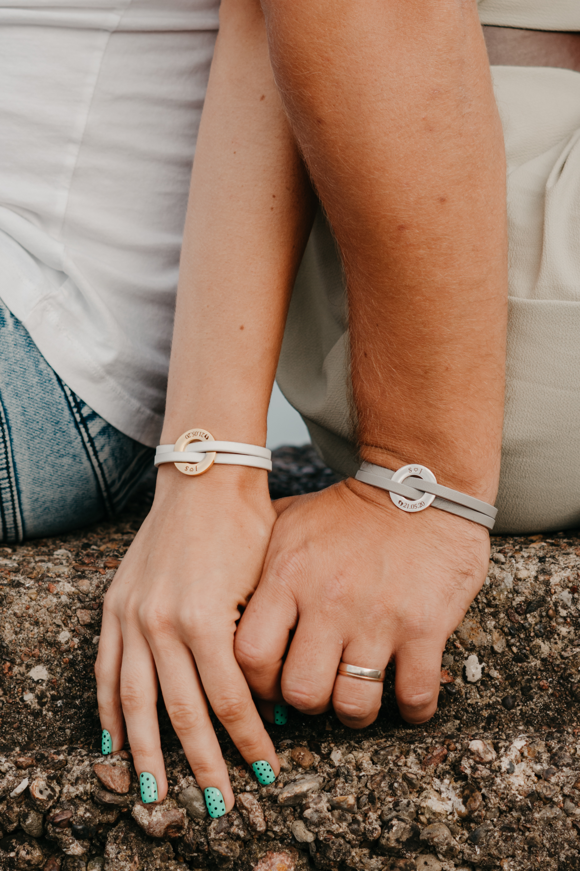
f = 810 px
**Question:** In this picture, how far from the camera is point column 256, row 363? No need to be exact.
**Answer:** 41 cm.

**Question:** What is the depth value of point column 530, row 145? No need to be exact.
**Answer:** 45 cm.

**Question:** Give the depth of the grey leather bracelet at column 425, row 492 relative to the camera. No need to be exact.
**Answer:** 39 cm.

